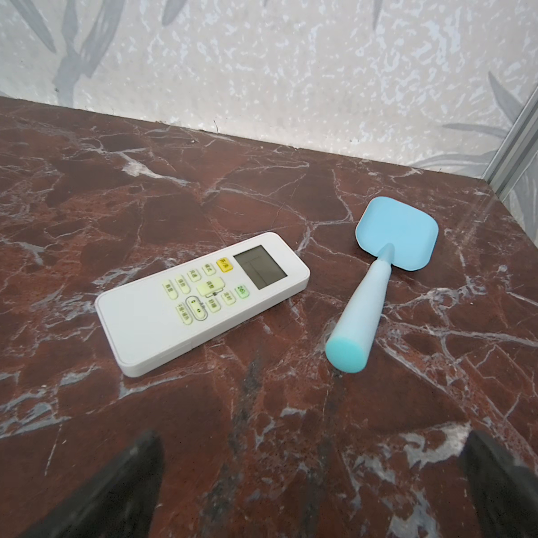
Horizontally, is the light blue spatula at 396,230 on the left of the gripper?
A: Yes B: No
-> B
Is the white remote control at 175,309 positioned right of where the gripper is?
A: No B: Yes
-> A
Destination is the light blue spatula at 396,230. Moving the white remote control at 175,309 there: closer to the camera or farther from the camera?
A: farther B: closer
-> A
